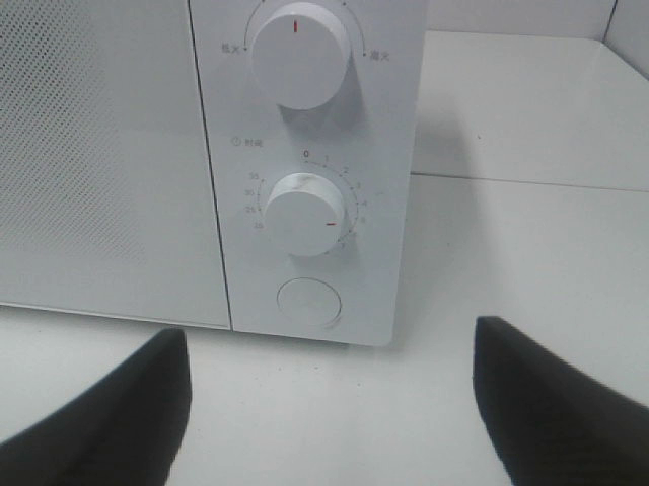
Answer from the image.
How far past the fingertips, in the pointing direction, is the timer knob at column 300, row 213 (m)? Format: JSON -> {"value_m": 0.110}
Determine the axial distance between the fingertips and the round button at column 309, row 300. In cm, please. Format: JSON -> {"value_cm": 14.0}
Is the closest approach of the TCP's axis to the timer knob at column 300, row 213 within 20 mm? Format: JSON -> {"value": true}
